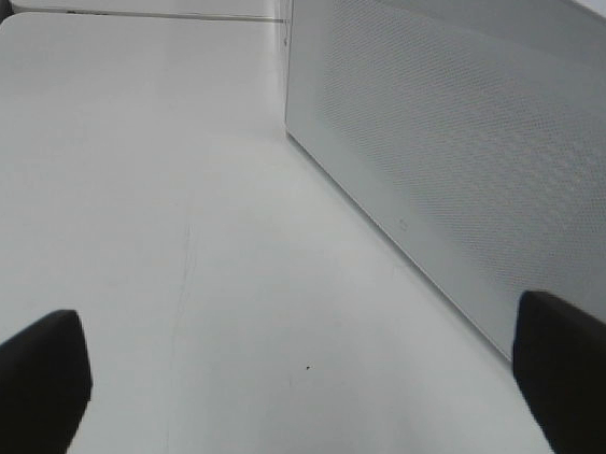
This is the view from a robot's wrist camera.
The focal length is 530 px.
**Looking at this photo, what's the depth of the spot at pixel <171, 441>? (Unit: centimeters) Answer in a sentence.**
From the lens, the spot at pixel <171, 441> is about 32.5 cm away.

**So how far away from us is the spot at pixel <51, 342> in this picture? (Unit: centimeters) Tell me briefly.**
The spot at pixel <51, 342> sits 10.6 cm from the camera.

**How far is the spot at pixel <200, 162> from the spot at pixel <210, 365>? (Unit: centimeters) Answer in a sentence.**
The vector from the spot at pixel <200, 162> to the spot at pixel <210, 365> has a length of 19.4 cm.

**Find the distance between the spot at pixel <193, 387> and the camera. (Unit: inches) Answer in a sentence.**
In camera coordinates, the spot at pixel <193, 387> has a depth of 13.6 in.

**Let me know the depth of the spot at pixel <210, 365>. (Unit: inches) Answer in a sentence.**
From the viewpoint of this photo, the spot at pixel <210, 365> is 14.0 in away.

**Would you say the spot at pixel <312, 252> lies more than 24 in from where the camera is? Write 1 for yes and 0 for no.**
0

